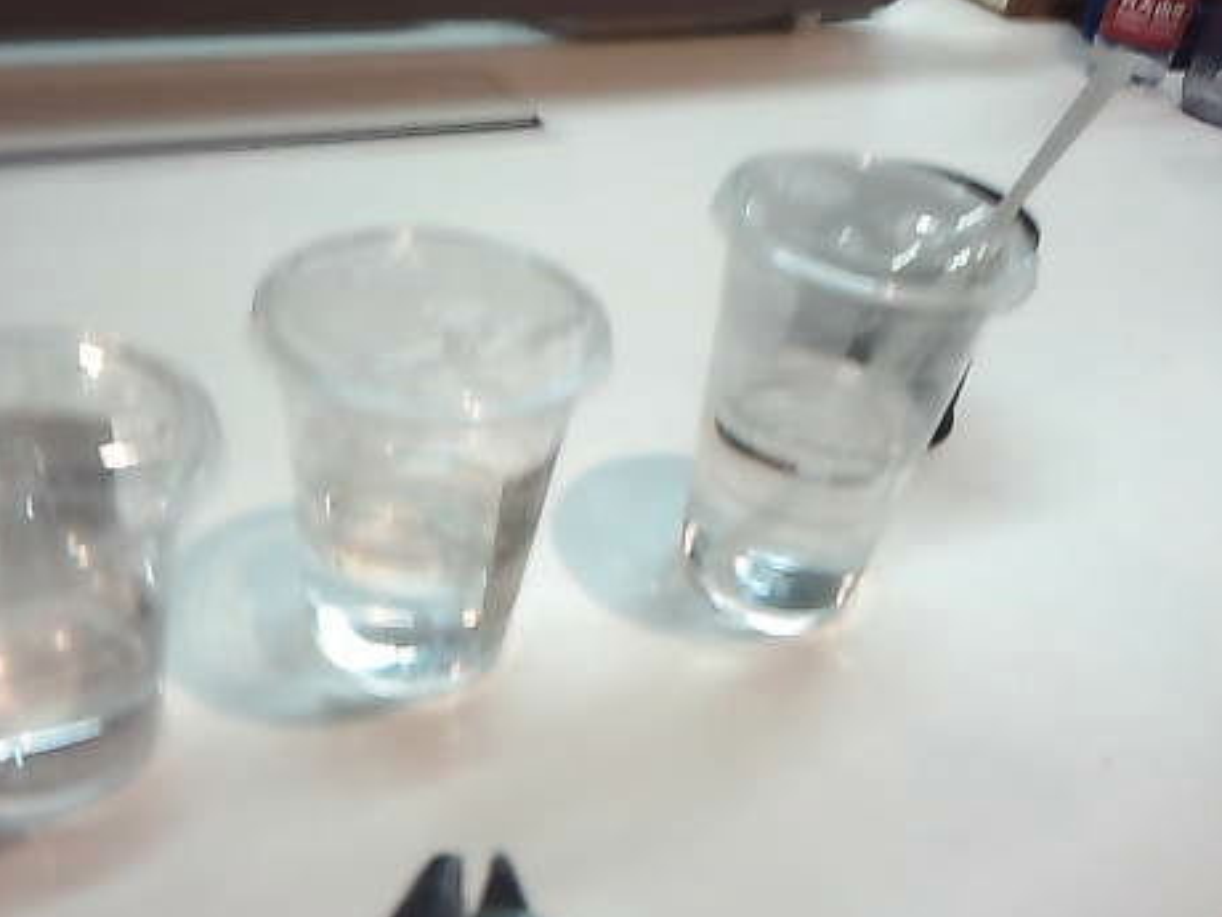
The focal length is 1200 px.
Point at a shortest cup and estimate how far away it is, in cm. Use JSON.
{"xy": [439, 352], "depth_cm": 31.1}
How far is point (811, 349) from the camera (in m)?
0.349
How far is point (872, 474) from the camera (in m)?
0.380
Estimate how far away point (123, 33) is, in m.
0.749
